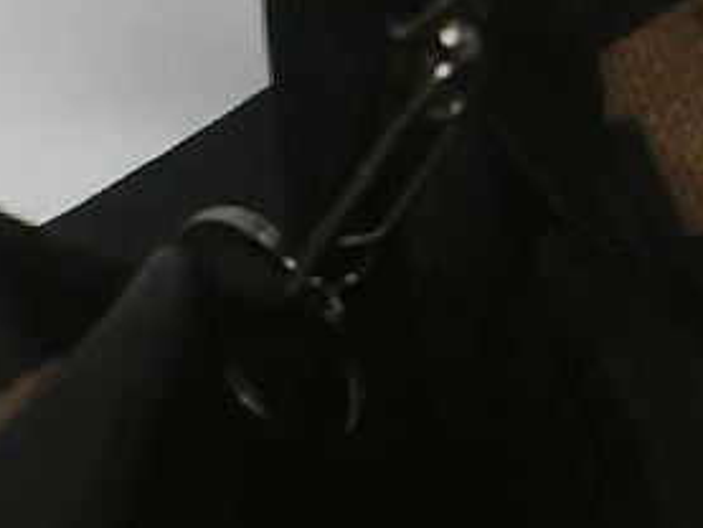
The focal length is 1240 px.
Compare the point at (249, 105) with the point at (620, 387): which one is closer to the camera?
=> Going with the point at (620, 387).
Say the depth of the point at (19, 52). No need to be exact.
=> That's 307 mm.
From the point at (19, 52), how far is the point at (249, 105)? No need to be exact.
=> Around 58 mm, point to point.
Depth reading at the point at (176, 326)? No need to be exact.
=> The point at (176, 326) sits about 101 mm away.
